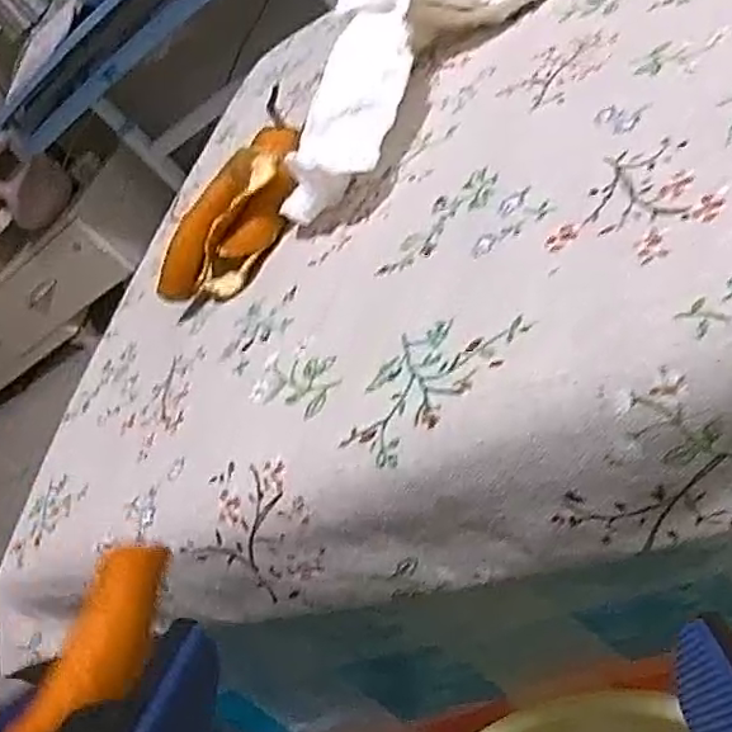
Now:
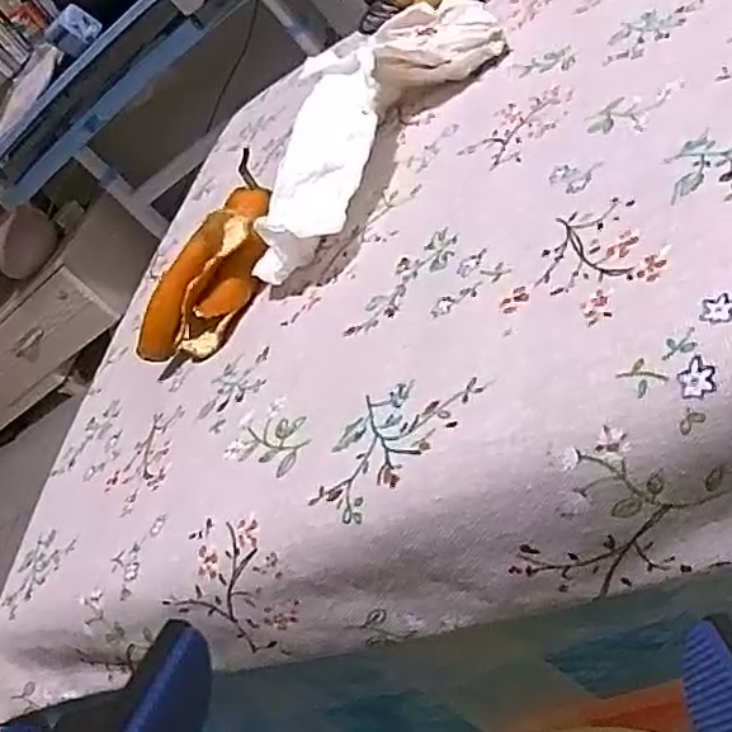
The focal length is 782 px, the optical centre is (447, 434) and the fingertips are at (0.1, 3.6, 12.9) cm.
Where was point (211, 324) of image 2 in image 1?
[234, 263]
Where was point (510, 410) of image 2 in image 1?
[560, 349]
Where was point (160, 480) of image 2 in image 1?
[179, 423]
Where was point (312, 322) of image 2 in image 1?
[342, 262]
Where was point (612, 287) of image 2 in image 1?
[666, 226]
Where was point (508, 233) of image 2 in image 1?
[553, 173]
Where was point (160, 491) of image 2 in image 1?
[179, 434]
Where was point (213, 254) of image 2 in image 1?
[239, 192]
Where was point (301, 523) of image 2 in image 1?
[330, 466]
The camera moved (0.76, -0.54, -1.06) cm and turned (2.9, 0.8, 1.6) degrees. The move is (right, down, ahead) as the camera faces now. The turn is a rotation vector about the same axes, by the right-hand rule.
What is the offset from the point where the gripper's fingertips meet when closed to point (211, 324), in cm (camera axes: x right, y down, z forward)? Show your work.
Match in image 1: (234, 263)
Lens distortion: too large to triangulate
Depth by eye ≈ 34.1 cm
Right of the camera ≈ -10.7 cm
Down from the camera ≈ -5.0 cm
Offset = (right, down, depth) − fingertips = (-10.7, -5.0, 34.1) − (0.1, 3.6, 12.9) = (-10.8, -8.6, 21.2) cm
If I closed now, would that point be between the fingertips? no
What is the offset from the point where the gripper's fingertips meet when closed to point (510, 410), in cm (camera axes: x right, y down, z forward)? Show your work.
Match in image 1: (560, 349)
Lens distortion: small
Without the rotation = (560, 349) rotated by (-2.9, -0.8, -1.6) degrees = (547, 386)
Disparity in x = 547 − 510 = 37 px
Pixels from centre = 547 − 447 = 100 px
Depth = (focal length × move right − pixels from centre × move ahead) ÷ disparity = (782 × 0.76 − 100 × (-1.06)) ÷ 37 = (594.32 − (-106)) ÷ 37 = 700.32 ÷ 37 = 18.9 cm
Right of the camera = (x − centre x) × depth ÷ focal length = (510 − 447) × 18.9 ÷ 782 = 1.5 cm
Down from the camera = (y − centre y) × depth ÷ focal length = (410 − 434) × 18.9 ÷ 782 = -0.6 cm
Offset = (right, down, depth) − fingertips = (1.5, -0.6, 18.9) − (0.1, 3.6, 12.9) = (1.4, -4.2, 6.0) cm
If I closed now, would that point be between the fingertips? no
